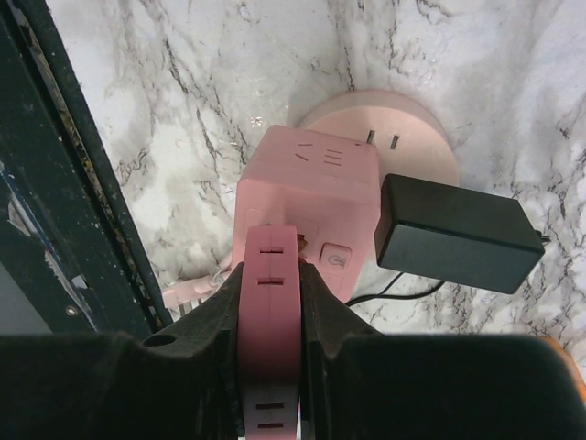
### Depth of the surface at (439,76) from the viewer?
19.0 cm or so.

### How far back from the lens is the surface at (34,301)?
Roughly 36.5 cm from the viewpoint.

### Could you estimate how far the surface at (522,326) is from the camera?
Maybe 28.4 cm.

### How far is the surface at (454,26) from where the picture was taken?
Roughly 17.6 cm.

### Find the distance between the surface at (395,203) and the camera.
I'd say 17.0 cm.

### I'd like to know the distance between the surface at (34,301) and the surface at (439,76).
About 41.8 cm, straight-line.

### What distance is the surface at (501,136) from the camera at?
Estimated at 20.3 cm.

### How far back from the lens is the surface at (400,83)?
19.5 cm or so.

